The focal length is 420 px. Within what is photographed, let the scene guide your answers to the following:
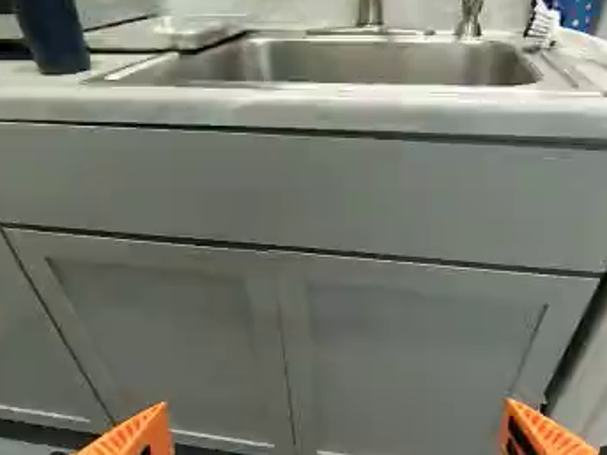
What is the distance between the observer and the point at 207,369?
79.4cm

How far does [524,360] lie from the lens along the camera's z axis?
610mm

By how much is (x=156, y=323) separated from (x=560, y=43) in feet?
2.646

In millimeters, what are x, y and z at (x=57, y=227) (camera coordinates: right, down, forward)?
(-382, 6, 700)

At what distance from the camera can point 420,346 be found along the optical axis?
2.112ft

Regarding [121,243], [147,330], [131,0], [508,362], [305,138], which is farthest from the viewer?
[131,0]

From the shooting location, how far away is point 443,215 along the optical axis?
1.757 feet

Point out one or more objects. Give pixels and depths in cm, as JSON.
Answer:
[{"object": "gray cabinets", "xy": [282, 321], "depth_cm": 68.4}, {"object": "sink", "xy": [353, 64], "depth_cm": 93.4}, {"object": "light countertop", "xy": [282, 107], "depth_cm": 52.8}]

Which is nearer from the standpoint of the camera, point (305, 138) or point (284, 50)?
point (305, 138)

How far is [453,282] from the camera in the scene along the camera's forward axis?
573mm

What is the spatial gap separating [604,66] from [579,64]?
0.109 feet

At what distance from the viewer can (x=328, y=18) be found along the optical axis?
103.5 centimetres

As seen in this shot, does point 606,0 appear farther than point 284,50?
No

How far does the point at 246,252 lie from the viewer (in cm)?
62.8

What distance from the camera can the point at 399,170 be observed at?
20.66 inches

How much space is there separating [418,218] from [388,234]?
45 mm

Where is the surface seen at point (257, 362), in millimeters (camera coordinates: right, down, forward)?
(-86, 246, 751)

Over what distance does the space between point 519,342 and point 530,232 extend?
18.7 centimetres
